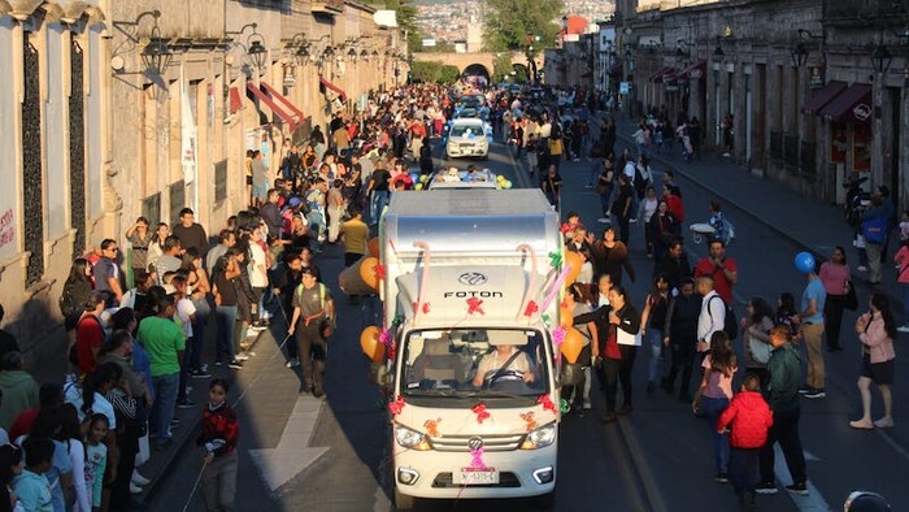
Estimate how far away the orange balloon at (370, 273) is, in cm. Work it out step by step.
Opposite edges: (373, 256), (374, 290)
True span ~ 36.5 cm
Apparent span = sqrt((374 - 373)**2 + (290 - 256)**2) = 34 px
Focal length ~ 1550 px
Depth = focal length * true span / apparent span = 1550 * 36.5 / 34 = 1664.0 cm
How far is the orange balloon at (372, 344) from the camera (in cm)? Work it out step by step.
Opposite edges: (369, 325), (377, 364)
True span ~ 37.7 cm
Apparent span = sqrt((377 - 369)**2 + (364 - 325)**2) = 40 px
Depth = focal length * true span / apparent span = 1550 * 37.7 / 40 = 1460.9 cm
